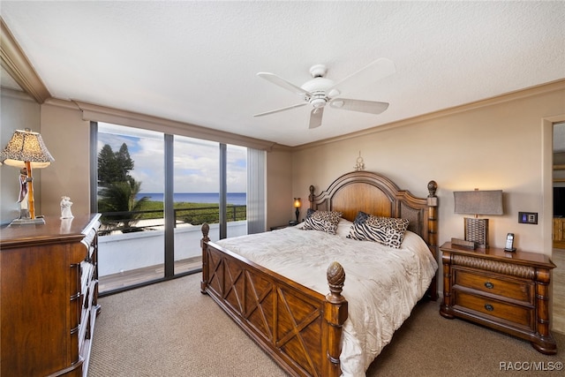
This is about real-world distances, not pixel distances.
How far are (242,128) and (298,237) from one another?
2109 millimetres

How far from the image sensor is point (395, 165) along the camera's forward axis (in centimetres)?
354

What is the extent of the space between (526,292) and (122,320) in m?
4.22

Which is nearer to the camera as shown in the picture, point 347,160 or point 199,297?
point 199,297

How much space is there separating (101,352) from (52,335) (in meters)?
0.94

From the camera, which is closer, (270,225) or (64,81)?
(64,81)

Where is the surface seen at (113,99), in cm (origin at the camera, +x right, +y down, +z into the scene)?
(-206, -109, 266)

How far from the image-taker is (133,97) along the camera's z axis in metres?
2.60

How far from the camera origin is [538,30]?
4.83ft

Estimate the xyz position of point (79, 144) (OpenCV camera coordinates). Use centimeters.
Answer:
(-265, -58, 286)

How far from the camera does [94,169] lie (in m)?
3.00

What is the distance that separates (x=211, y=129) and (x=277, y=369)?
3.53m

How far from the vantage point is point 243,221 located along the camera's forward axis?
481cm

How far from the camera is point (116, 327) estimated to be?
92.8 inches

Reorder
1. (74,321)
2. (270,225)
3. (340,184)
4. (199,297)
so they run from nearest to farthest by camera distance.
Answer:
(74,321)
(199,297)
(340,184)
(270,225)

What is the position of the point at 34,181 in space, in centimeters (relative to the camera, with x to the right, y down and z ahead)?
(-288, -8, 254)

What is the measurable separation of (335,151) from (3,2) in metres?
4.19

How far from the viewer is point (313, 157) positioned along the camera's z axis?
4898mm

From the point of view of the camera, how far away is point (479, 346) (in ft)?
6.74

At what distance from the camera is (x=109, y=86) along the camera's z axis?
2318mm

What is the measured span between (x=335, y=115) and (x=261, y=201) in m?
2.50

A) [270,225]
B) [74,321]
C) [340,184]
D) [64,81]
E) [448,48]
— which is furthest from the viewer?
[270,225]

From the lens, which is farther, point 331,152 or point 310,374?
point 331,152
